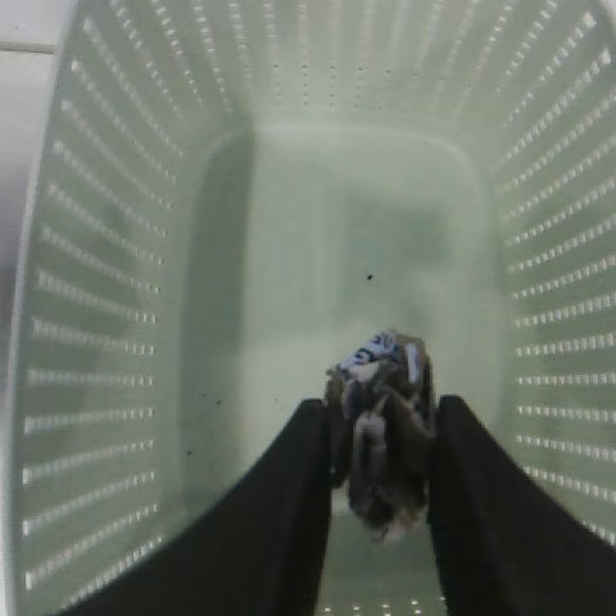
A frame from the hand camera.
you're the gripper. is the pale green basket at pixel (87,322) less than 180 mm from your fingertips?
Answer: yep
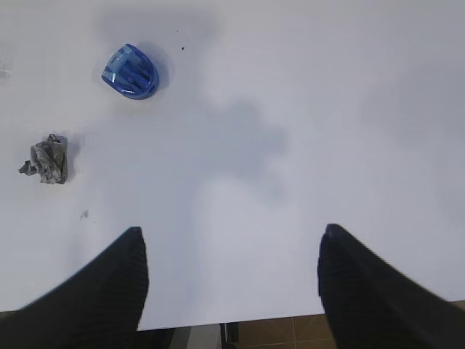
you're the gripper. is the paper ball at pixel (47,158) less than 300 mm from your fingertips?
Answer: yep
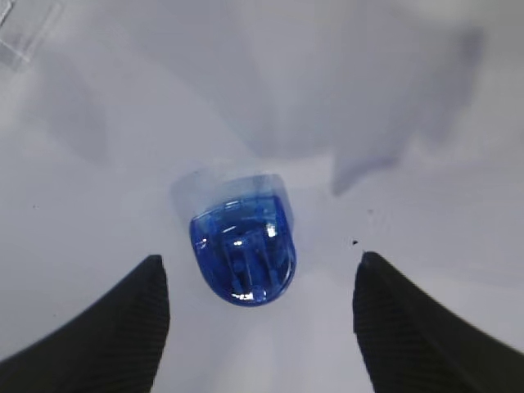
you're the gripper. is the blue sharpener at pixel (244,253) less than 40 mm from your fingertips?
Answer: yep
